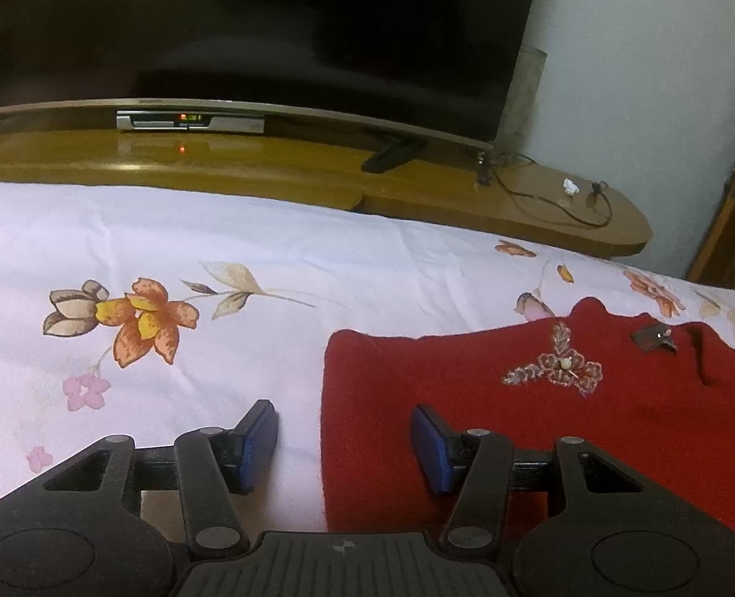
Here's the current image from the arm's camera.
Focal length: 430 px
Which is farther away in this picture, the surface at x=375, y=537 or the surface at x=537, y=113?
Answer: the surface at x=537, y=113
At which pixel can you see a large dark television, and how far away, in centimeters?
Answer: x=229, y=12, 52.6 cm
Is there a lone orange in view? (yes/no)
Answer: no
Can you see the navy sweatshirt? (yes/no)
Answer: no
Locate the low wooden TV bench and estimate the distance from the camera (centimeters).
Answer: x=287, y=167, 59.6 cm
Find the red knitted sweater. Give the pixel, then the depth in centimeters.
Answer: x=631, y=431, 17.1 cm
